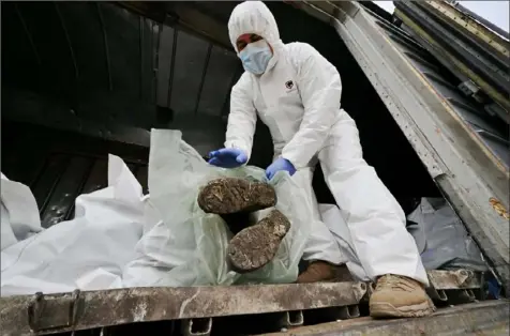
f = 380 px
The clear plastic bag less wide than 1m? Yes
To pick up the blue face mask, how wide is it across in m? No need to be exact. About 0.2m
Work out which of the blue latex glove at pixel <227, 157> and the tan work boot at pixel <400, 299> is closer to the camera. The tan work boot
